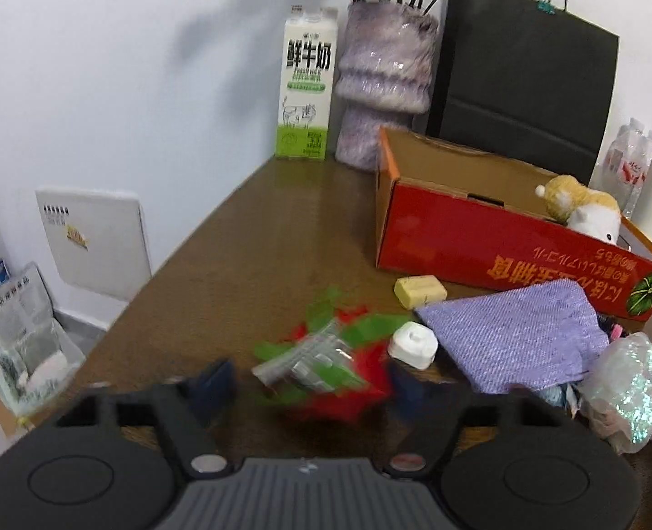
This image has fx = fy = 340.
**Question:** How far is the milk carton at (305, 85) away from the spot at (179, 129)?
**Answer:** Approx. 305 millimetres.

**Question:** Compute the depth of the white cap at (412, 345) in camera coordinates.
**Answer:** Approx. 181 millimetres.

**Question:** Compute the depth of the yellow block at (419, 290) in camera coordinates.
**Answer:** Approx. 223 millimetres.

**Question:** Which is farther away in this picture, the spot at (299, 201) or the red artificial flower at (340, 399)?
**Answer:** The spot at (299, 201).

**Question:** I want to know how far the vase at (380, 85) is from the camera.
**Answer:** Approx. 385 millimetres.

**Question:** Which object has the greater depth, the milk carton at (305, 85) or the spot at (128, 172)?
**Answer:** The spot at (128, 172).

**Question:** Camera-to-black bag at (527, 67) range?
**Answer:** Approx. 348 millimetres.

**Question:** What distance is the spot at (179, 129) from the camera at?
**Answer:** Approx. 586 millimetres.

